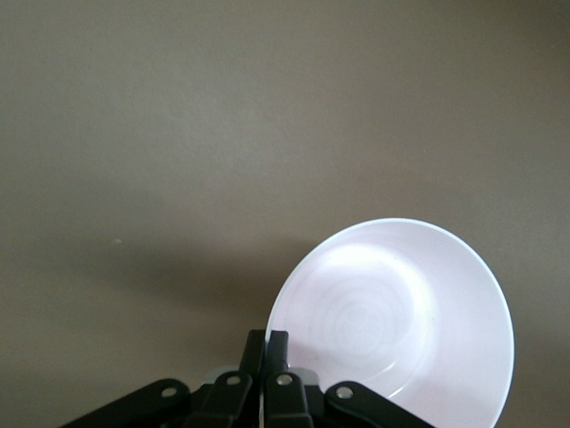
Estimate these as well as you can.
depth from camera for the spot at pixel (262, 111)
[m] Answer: That's 0.311 m.
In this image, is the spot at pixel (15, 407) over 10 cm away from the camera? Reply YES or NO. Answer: YES.
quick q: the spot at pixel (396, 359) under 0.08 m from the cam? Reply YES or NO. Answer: NO.
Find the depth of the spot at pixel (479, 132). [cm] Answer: Roughly 34.3 cm.
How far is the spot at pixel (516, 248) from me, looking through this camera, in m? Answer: The camera is 0.359 m from the spot at pixel (516, 248).
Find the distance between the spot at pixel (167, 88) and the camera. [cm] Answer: Approximately 29.7 cm.
